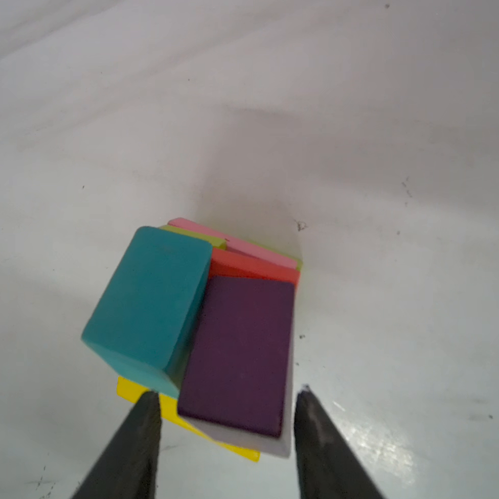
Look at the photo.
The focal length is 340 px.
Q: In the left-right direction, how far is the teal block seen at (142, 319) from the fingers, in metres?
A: It comes to 0.024 m left.
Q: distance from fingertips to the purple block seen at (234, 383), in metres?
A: Roughly 0.008 m.
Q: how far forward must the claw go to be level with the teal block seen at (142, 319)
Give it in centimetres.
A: Still 2.0 cm.
